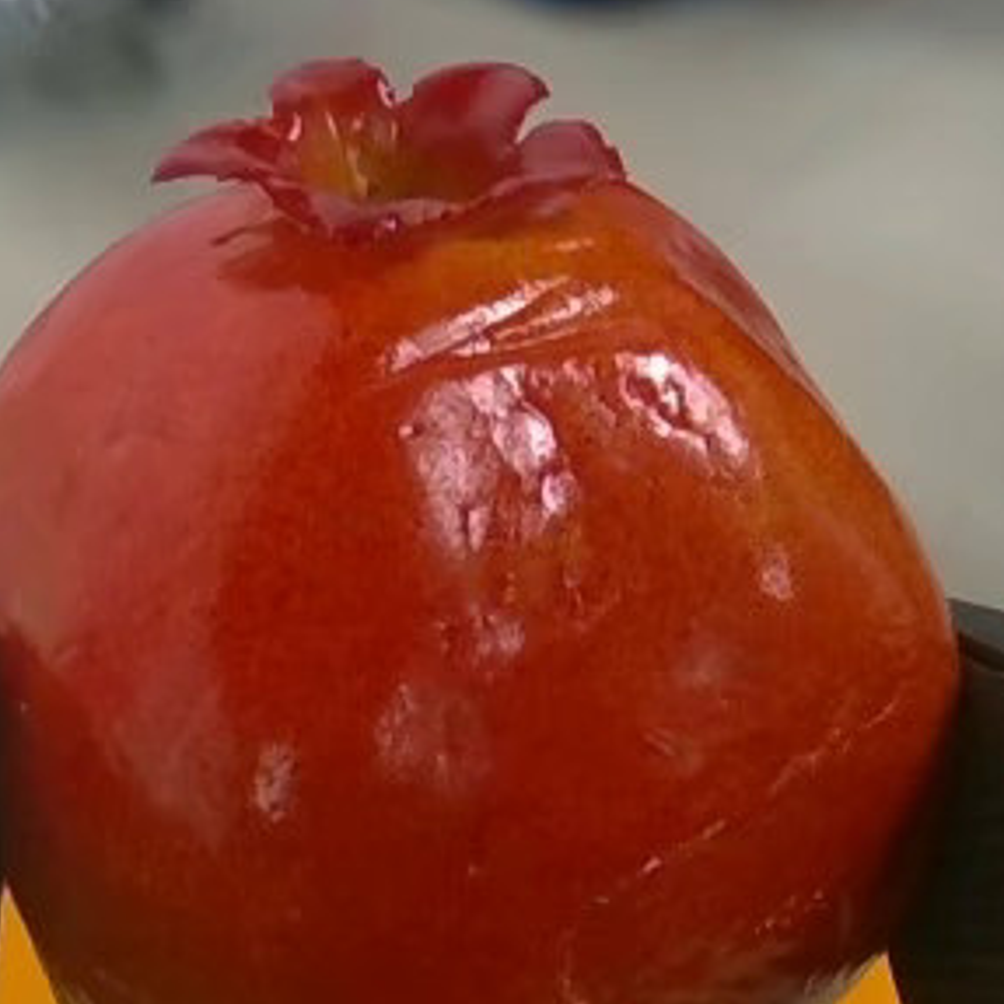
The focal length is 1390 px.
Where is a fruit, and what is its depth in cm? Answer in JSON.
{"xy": [460, 627], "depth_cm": 7.1}
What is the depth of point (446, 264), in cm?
7.8
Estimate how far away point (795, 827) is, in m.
0.075
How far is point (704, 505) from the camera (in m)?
0.073
